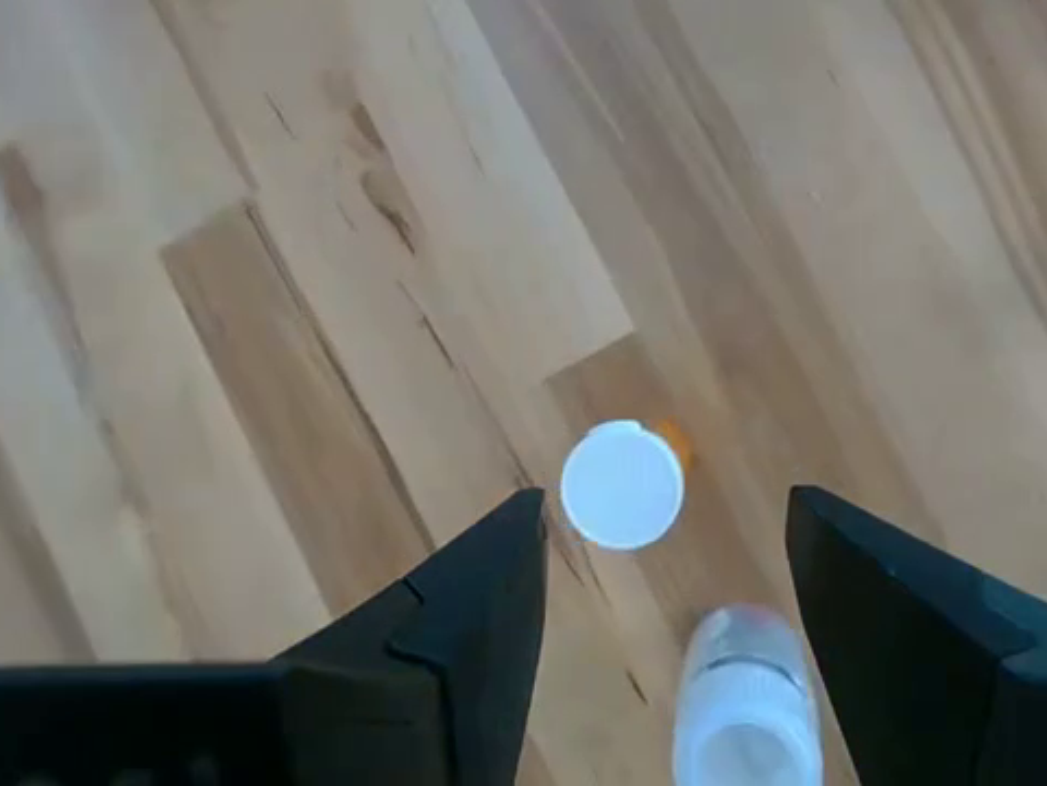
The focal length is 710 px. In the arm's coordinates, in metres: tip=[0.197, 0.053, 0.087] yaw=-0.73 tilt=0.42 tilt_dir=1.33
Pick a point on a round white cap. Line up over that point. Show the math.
Round white cap: at (624, 477)
Going straight down, the gripper lands at: (719, 459)
Gap right in the picture ≈ -0.015 m
Gap up in the picture ≈ 0.002 m
Picture right, in the arm's axes = (cos(yaw), sin(yaw)) = (cos(-0.73), sin(-0.73)) = (0.745, -0.667)
Picture up, in the arm's axes = (-sin(yaw), cos(yaw)) = (0.667, 0.745)
Move = gap right × picture right + gap up × picture up = -0.015 × (0.745, -0.667) + 0.002 × (0.667, 0.745) = (-0.010, 0.011) m
Goal = tip + move = (0.197, 0.053) + (-0.010, 0.011) = (0.187, 0.064) m
Length of the move = √((-0.010)² + 0.011²) = 0.015 m
Already lined up (within 0.02 m)? 0.015 < 0.02, so yes
